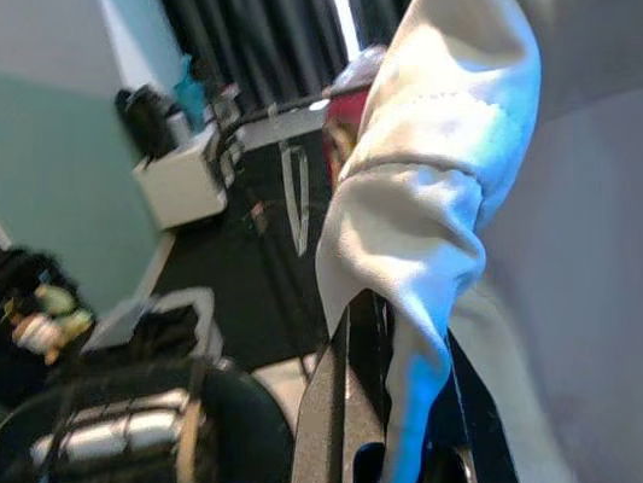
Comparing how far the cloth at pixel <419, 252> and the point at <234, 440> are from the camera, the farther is the point at <234, 440>.
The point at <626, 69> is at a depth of 106mm.
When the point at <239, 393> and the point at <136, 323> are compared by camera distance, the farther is the point at <136, 323>.
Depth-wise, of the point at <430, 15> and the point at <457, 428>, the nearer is the point at <457, 428>.
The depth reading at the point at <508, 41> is 91mm.
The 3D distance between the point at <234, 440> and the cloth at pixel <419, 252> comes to 607mm.
